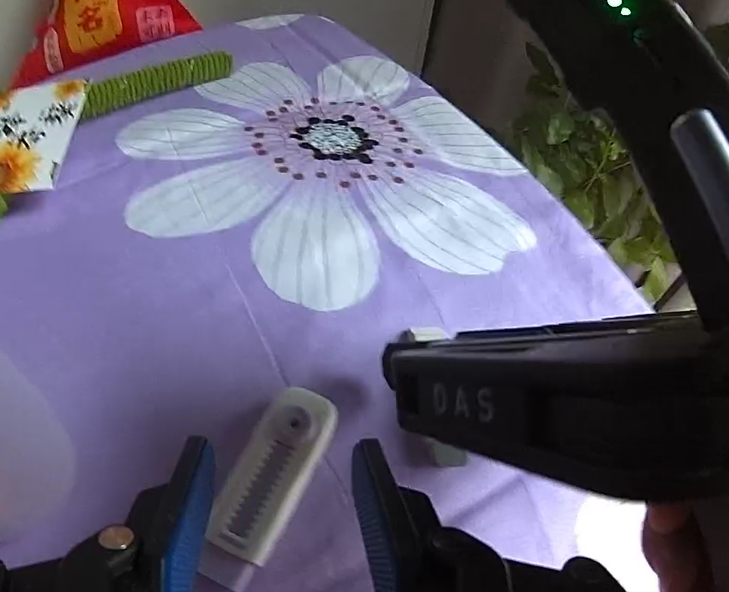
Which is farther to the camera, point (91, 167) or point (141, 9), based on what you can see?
point (141, 9)

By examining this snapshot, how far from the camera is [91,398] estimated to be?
0.543 feet

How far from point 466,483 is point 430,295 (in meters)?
0.09

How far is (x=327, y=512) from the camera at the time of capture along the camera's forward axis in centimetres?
15.6

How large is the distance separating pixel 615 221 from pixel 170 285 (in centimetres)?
56.4

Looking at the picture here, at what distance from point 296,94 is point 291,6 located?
41.7cm

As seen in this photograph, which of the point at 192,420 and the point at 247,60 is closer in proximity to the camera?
the point at 192,420

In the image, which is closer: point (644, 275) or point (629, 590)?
point (629, 590)

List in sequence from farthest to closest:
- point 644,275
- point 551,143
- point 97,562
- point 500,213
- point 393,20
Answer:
point 393,20 > point 644,275 > point 551,143 > point 500,213 > point 97,562

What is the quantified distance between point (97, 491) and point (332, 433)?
0.10 meters

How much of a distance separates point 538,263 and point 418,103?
0.15 m

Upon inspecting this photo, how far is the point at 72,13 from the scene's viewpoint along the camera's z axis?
12.98 inches

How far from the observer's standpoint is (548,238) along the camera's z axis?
25.9cm

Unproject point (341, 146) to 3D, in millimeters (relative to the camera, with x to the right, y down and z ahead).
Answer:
(-13, -94, 281)

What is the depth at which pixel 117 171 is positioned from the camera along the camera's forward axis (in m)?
0.24

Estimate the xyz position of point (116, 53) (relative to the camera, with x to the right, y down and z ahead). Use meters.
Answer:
(-0.229, -0.245, 0.362)

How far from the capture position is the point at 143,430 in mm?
163

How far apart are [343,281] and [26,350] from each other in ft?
0.51

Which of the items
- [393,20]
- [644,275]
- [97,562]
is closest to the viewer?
[97,562]

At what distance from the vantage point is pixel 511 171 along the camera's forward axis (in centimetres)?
29.1

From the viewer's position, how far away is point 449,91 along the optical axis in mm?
870

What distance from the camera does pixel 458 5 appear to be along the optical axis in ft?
2.42

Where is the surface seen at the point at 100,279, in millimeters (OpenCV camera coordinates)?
(-128, -10, 200)
